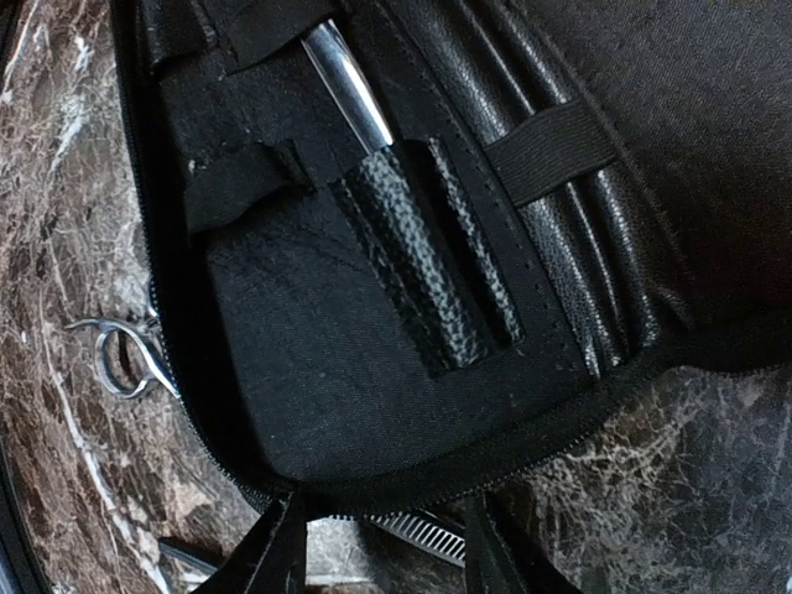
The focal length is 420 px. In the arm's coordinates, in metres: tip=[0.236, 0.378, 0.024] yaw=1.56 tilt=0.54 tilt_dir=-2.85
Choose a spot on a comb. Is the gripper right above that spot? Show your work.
Comb: pixel (420, 535)
Going straight down, the gripper lands at: (386, 513)
Gap right in the image ≈ 0.007 m
Gap up in the image ≈ -0.012 m
Image right, in the arm's axes = (cos(yaw), sin(yaw)) = (cos(1.56), sin(1.56)) = (0.011, 1.000)
Image up, in the arm's axes = (-sin(yaw), cos(yaw)) = (-1.000, 0.011)
Move = gap right × image right + gap up × image up = 0.007 × (0.011, 1.000) + (-0.012) × (-1.000, 0.011) = (0.012, 0.007) m
Target = tip + move = (0.236, 0.378) + (0.012, 0.007) = (0.248, 0.385) m
Distance to move = √(0.012² + 0.007²) = 0.014 m
Lined up (within 0.02 m)? 0.014 < 0.02, so yes
